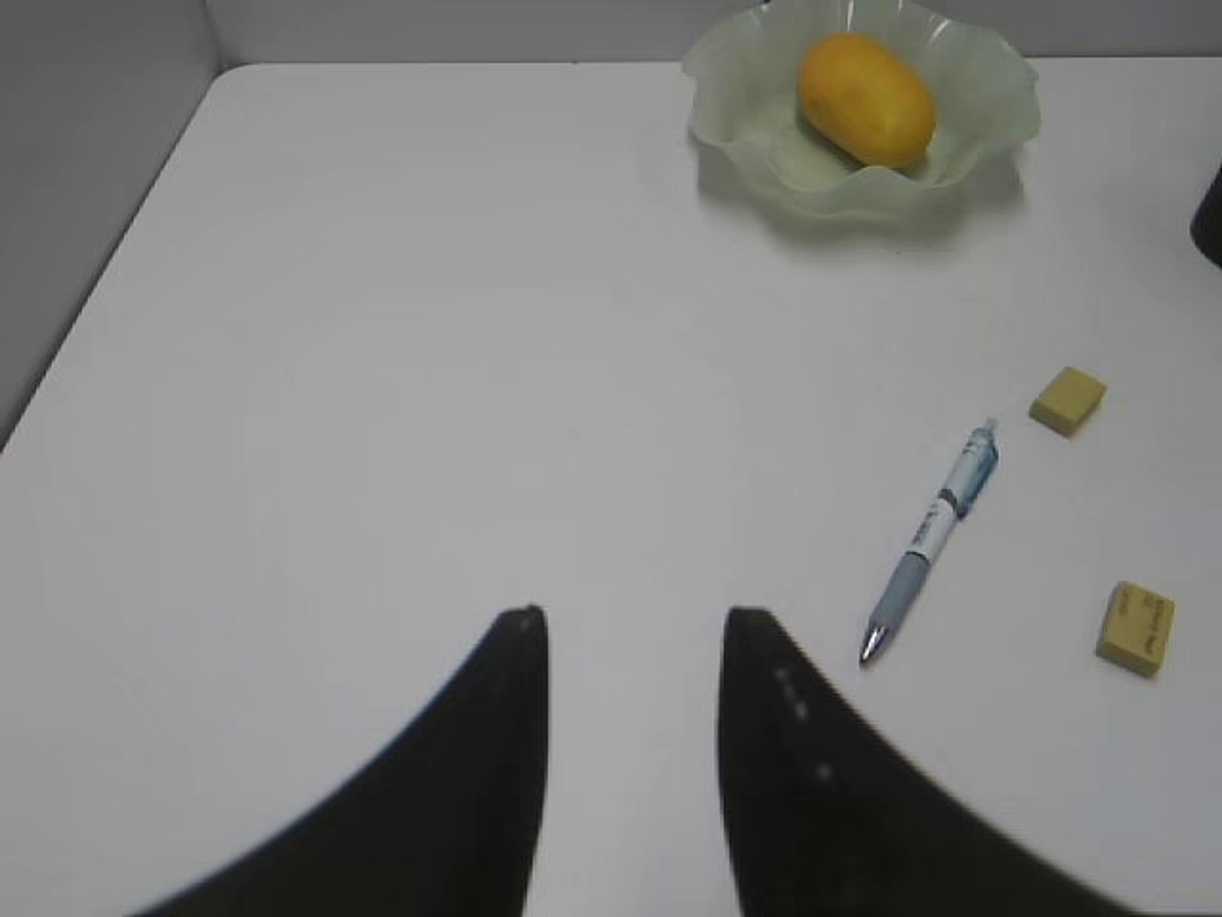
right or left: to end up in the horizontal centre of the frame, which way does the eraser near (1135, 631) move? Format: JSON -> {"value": "left"}
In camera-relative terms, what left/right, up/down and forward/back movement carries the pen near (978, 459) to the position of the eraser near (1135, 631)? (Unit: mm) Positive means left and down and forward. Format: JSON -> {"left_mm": -39, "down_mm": 66, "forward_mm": -57}
